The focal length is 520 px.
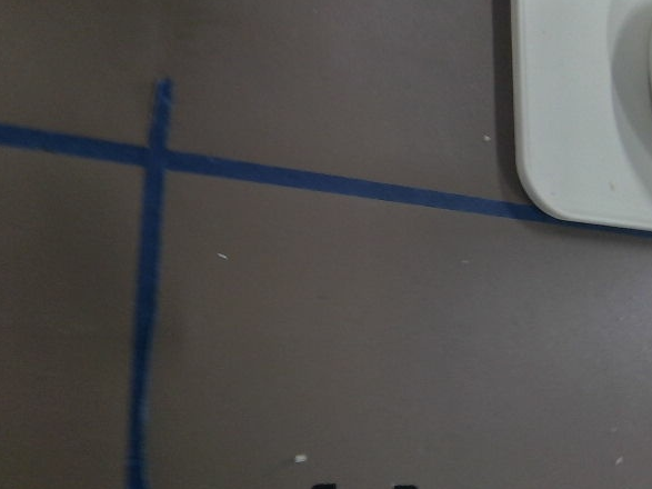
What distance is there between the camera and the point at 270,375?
9.95 inches

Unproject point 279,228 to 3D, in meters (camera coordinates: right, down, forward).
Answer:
(-0.024, -0.008, 0.264)

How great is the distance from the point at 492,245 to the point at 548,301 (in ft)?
0.16

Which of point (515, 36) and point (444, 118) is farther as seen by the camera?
point (515, 36)

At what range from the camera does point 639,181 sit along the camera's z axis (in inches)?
13.51

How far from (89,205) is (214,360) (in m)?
0.09

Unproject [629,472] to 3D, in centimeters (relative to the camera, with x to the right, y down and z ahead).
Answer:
(18.3, 13.8, 31.0)

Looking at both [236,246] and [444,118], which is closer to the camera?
[236,246]

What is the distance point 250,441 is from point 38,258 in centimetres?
12.7

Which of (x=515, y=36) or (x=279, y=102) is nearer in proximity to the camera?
(x=279, y=102)

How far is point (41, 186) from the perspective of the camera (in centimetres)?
23.2

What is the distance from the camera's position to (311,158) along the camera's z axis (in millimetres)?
275

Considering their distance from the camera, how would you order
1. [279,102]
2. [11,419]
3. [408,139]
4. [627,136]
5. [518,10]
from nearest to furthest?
1. [11,419]
2. [279,102]
3. [408,139]
4. [518,10]
5. [627,136]

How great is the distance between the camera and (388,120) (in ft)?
0.96

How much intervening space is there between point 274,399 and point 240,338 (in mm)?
34

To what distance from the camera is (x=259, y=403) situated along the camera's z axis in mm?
249

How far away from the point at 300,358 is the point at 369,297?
0.159ft

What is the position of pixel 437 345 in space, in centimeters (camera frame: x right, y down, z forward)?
(6.1, 5.5, 28.3)

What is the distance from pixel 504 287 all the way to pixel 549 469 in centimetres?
10.6

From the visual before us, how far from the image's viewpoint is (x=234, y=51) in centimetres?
26.9

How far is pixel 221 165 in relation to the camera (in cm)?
25.9

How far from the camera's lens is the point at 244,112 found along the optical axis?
26.7 cm

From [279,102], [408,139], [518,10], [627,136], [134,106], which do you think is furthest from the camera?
[627,136]
